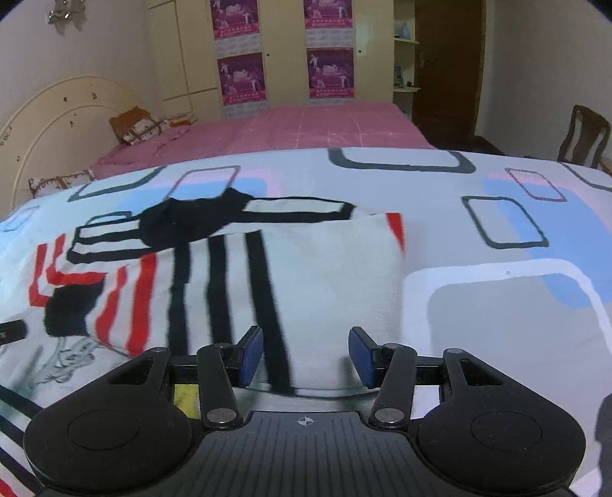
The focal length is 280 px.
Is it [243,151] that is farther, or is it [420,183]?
[243,151]

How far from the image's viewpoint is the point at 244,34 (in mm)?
1688

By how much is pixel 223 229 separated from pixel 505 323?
296 millimetres

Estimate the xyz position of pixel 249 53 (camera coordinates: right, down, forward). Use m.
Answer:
(-0.474, -1.712, 1.807)

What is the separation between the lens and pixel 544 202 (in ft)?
1.098

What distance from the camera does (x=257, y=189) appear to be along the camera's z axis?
387 millimetres

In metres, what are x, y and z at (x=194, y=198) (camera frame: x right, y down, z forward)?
(-0.163, -0.096, 0.382)

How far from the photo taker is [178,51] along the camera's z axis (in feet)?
5.615

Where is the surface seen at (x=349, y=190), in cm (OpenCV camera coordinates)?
(5.3, -9.9, 36.6)

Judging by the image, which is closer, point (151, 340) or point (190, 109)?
point (151, 340)

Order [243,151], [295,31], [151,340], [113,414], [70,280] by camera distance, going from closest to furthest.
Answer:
1. [113,414]
2. [151,340]
3. [70,280]
4. [243,151]
5. [295,31]

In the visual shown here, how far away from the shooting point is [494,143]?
2.297m

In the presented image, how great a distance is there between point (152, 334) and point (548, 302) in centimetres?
35.3

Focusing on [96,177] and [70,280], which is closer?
[70,280]

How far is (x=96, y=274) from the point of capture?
26.8 cm

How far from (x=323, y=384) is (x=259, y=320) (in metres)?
0.071

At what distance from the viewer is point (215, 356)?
86mm

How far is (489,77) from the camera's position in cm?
203.1

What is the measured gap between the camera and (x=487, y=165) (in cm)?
43.1

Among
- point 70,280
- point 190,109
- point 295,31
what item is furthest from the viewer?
point 190,109

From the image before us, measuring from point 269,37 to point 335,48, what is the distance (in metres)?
0.532

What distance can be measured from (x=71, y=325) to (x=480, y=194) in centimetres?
53.3

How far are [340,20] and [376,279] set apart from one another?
2.388 metres
